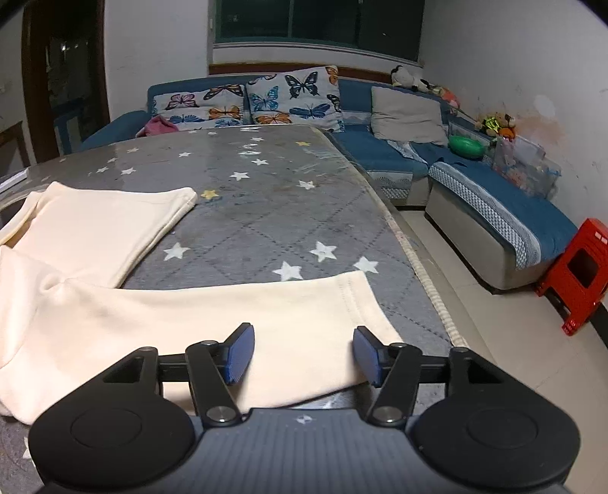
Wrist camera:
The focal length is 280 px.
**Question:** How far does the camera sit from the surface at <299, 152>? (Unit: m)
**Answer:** ~0.428 metres.

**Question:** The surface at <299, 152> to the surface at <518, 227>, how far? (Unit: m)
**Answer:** ~1.074 metres.

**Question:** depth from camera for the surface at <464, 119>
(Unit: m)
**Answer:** ~1.778 metres.

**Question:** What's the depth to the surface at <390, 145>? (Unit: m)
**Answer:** ~1.609 metres.

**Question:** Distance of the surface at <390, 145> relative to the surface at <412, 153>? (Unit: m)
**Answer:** ~0.157 metres.

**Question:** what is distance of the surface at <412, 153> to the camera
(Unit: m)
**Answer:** ~1.527 metres.

